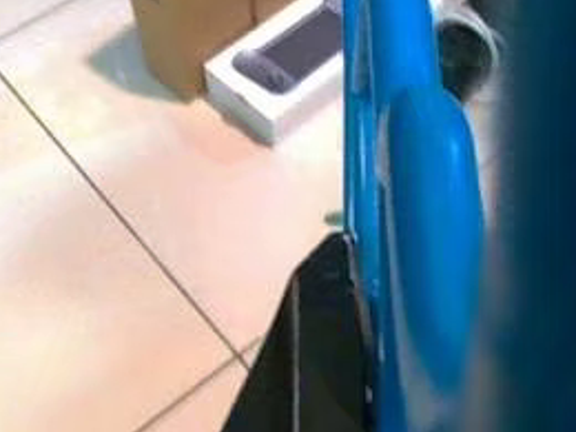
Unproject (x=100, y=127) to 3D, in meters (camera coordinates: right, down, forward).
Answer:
(-0.218, -0.105, 1.037)

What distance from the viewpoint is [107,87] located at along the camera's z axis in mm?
1065

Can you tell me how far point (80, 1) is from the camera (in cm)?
113.9

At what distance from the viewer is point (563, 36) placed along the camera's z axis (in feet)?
0.14

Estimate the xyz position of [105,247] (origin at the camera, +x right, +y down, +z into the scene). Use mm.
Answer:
(-194, 31, 956)

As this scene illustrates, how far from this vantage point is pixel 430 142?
2.86 inches

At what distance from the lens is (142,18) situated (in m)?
0.98

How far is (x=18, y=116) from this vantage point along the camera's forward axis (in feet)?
3.45

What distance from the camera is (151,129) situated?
1031mm

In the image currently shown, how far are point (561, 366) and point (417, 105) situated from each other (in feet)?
0.11

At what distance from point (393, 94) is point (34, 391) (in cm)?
85.1

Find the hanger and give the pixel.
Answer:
[373, 47]

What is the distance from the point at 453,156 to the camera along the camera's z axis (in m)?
0.07

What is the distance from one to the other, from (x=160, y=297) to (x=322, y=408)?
86.3 centimetres
